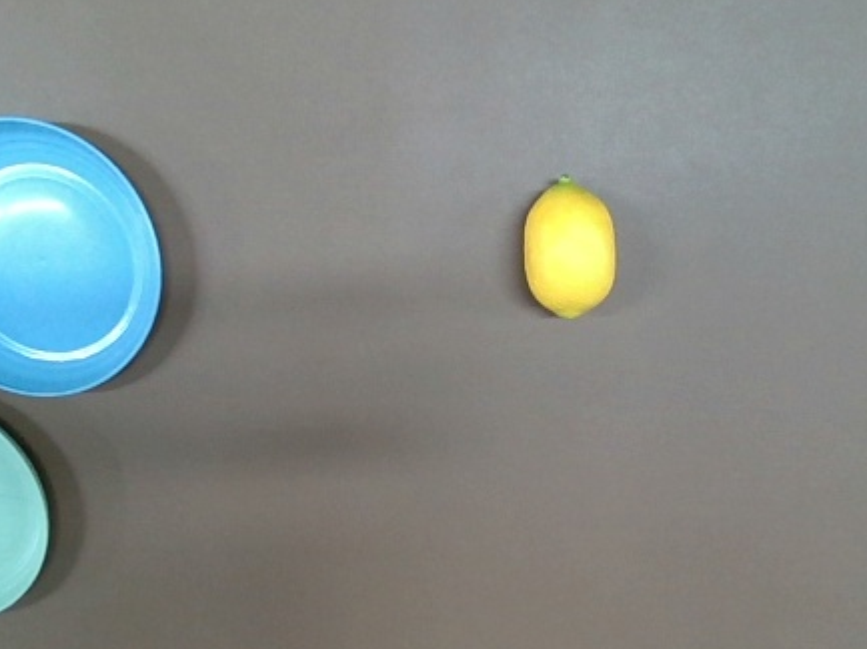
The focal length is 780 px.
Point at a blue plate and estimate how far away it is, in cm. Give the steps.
Position in the image: (25, 237)
Edge pixels: (27, 119), (27, 393)
Span in the image = 393 - 119 = 274 px
Physical span ≈ 19.8 cm
Distance = focal length · physical span / span in the image = 780 · 19.8 / 274 = 56.4 cm
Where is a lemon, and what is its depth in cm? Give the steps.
Position in the image: (567, 237)
Edge pixels: (570, 177), (570, 317)
Span in the image = 317 - 177 = 140 px
Physical span ≈ 9.1 cm
Distance = focal length · physical span / span in the image = 780 · 9.1 / 140 = 50.7 cm
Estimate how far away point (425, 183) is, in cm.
54.1
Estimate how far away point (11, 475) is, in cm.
61.2
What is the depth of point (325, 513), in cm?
61.2
